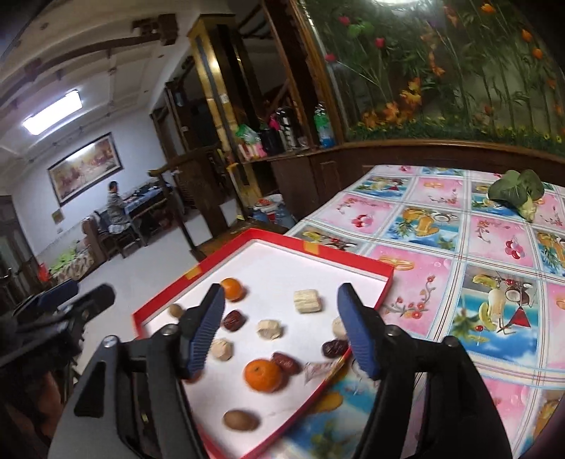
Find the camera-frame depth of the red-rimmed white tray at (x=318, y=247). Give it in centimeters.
29.5 centimeters
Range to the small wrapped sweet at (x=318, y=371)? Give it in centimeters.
14.5 centimeters
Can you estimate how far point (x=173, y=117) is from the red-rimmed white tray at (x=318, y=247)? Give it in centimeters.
388.1 centimeters
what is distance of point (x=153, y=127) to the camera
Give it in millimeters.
3997 millimeters
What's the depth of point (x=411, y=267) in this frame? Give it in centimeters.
24.3 centimeters
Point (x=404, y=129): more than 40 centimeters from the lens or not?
Yes
